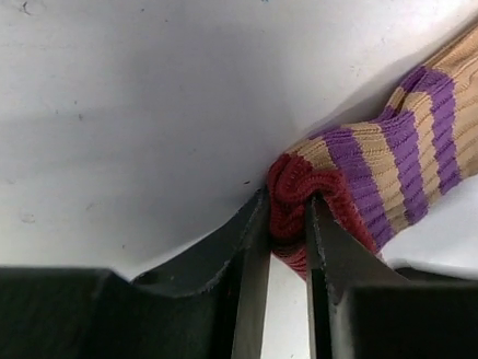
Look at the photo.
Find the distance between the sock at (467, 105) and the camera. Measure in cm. 17.2
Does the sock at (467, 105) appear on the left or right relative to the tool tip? right
